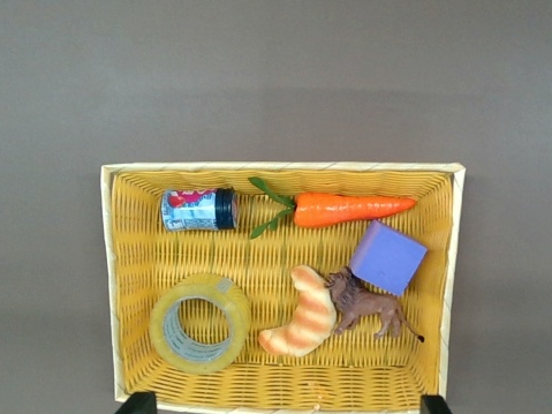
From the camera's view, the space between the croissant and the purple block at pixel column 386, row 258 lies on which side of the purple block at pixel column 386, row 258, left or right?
left
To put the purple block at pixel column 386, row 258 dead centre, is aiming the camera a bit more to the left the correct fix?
no
